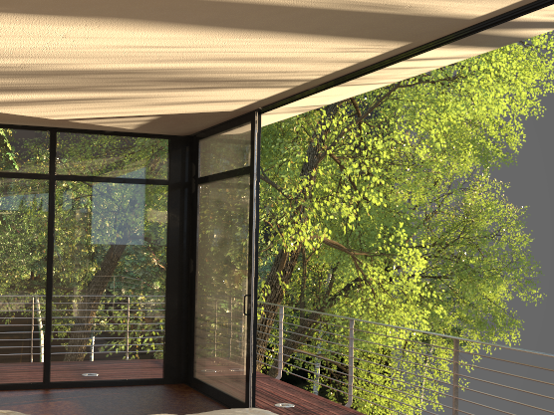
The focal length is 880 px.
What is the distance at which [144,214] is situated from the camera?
8699 millimetres

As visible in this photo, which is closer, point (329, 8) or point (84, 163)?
point (329, 8)

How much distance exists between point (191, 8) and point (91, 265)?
5.67 meters

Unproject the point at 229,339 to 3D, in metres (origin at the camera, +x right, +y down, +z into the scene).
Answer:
(-0.41, 1.14, 7.55)

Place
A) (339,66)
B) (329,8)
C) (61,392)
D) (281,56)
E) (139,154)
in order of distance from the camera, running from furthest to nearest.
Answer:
(139,154)
(61,392)
(339,66)
(281,56)
(329,8)

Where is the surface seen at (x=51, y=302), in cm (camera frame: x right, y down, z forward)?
(-214, 90, 832)

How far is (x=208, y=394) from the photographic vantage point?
8.02 meters

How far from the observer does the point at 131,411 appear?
285 inches

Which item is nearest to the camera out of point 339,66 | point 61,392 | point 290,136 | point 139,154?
point 339,66

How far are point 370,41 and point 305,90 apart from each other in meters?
1.80

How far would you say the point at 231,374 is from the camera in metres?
7.47

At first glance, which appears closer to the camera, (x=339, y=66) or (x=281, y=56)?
(x=281, y=56)

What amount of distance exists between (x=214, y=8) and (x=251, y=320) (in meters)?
4.19

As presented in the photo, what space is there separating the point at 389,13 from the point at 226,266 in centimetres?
428

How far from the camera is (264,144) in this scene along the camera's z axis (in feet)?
62.6

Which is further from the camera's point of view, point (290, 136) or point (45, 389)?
point (290, 136)

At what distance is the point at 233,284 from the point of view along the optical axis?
750 cm

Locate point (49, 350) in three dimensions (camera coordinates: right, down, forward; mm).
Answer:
(-2161, 1360, 8304)

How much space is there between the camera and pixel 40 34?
327 centimetres

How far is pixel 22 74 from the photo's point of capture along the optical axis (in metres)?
4.08

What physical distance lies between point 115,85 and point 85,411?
11.3ft

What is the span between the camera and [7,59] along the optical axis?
368 cm

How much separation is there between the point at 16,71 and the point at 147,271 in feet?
16.0
